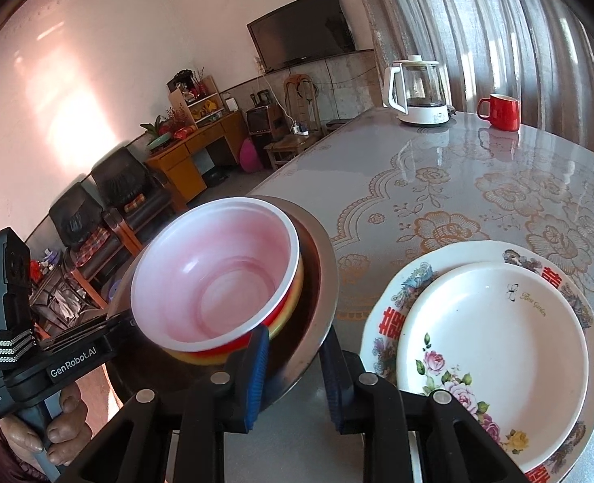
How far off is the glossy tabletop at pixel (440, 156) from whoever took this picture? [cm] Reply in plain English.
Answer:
Depth: 36.8 centimeters.
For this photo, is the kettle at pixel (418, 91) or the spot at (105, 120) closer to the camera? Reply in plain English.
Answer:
That's the kettle at pixel (418, 91).
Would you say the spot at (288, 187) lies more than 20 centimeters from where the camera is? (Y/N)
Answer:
Y.
